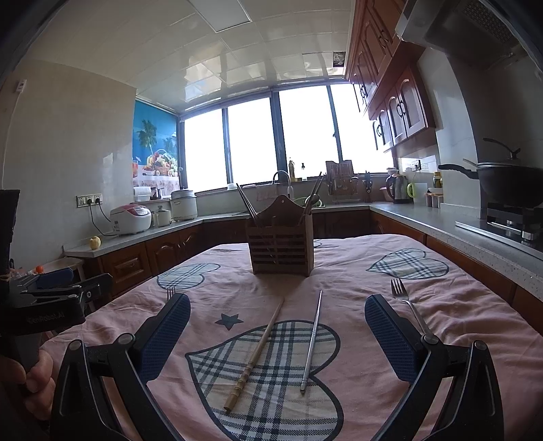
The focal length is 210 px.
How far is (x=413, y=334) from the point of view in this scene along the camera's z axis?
6.2 cm

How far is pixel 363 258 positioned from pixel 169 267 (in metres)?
1.313

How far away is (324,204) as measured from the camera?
1.983m

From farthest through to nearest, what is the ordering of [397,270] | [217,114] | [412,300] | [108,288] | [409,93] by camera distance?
[217,114]
[409,93]
[397,270]
[412,300]
[108,288]

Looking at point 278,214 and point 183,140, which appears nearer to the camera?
point 278,214

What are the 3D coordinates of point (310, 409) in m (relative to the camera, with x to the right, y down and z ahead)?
(0.035, 0.168, 0.128)

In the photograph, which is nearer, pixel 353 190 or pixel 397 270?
pixel 397 270

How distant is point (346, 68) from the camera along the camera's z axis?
5.632 ft

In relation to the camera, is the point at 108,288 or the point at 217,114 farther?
the point at 217,114

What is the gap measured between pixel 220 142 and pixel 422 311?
2650mm

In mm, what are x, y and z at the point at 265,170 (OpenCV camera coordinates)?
(-66, -582, 2407)

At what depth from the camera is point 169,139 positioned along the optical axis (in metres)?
2.298

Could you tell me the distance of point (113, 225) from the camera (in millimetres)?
1247

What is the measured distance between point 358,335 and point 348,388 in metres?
0.089

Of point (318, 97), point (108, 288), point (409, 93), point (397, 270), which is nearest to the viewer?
point (108, 288)

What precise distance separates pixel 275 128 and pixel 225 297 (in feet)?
7.473

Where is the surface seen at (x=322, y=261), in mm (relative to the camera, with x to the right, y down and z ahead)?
(136, 107, 535)

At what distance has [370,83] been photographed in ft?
4.269

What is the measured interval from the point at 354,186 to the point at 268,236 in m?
1.672

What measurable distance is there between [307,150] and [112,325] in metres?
2.349

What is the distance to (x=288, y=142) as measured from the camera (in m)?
2.309

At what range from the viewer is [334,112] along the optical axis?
7.016 feet

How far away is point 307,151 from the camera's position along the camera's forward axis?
7.477ft
